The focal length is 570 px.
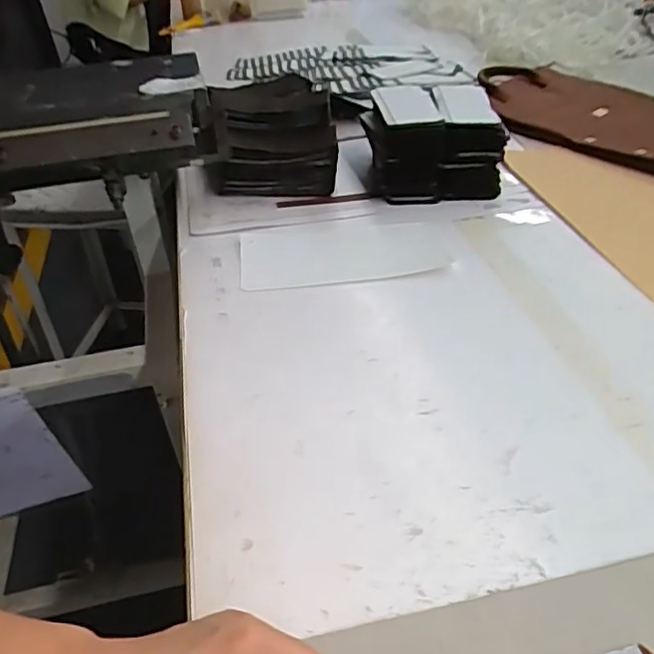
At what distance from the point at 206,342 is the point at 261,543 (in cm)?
21.6

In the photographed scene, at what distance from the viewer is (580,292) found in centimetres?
57.3

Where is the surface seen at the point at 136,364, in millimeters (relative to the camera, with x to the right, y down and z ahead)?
(-228, 45, 684)

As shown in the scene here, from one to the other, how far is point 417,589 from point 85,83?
0.76 metres

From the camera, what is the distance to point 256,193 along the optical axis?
0.73 meters

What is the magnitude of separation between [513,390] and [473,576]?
169 millimetres

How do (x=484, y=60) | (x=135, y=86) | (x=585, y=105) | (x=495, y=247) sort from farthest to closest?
(x=484, y=60), (x=585, y=105), (x=135, y=86), (x=495, y=247)

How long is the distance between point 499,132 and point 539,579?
524mm

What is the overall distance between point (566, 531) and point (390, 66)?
961 mm

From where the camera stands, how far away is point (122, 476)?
3.692ft

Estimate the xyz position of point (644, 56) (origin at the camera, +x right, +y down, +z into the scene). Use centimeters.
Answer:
(62.5, -53.3, 112.3)

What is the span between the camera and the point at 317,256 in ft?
2.11

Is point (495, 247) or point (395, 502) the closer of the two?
point (395, 502)

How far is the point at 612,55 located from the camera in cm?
110.1

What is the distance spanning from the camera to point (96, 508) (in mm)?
1129

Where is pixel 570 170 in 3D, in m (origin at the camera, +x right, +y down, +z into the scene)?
(0.330, -0.212, 0.775)

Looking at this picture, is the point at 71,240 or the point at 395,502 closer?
the point at 395,502

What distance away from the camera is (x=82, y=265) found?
1453 millimetres

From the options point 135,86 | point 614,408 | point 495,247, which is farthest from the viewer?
point 135,86

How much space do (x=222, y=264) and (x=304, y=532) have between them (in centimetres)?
33.1

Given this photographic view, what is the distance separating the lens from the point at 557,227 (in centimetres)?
67.6

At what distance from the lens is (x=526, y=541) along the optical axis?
1.224ft
